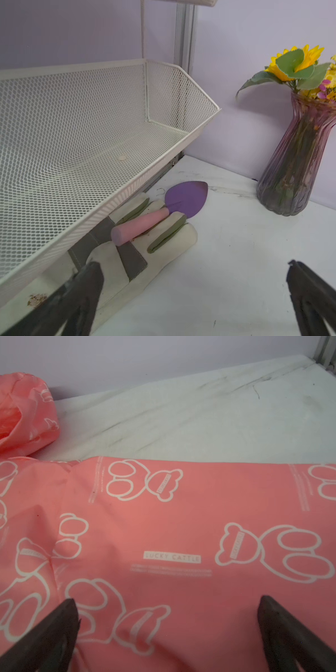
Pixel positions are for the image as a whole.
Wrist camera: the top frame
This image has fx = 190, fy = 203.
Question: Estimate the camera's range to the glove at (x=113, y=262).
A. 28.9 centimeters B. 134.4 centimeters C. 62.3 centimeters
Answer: A.

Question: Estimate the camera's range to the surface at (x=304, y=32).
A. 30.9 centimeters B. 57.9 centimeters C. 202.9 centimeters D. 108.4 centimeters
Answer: A.

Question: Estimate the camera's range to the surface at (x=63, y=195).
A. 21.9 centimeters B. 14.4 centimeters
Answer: A.

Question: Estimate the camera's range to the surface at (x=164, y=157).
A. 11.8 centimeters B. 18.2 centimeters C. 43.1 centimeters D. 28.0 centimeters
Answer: B.

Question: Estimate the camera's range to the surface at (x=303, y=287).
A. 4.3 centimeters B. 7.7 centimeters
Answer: B.

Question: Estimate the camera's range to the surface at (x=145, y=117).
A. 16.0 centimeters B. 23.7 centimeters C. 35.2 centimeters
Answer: C.

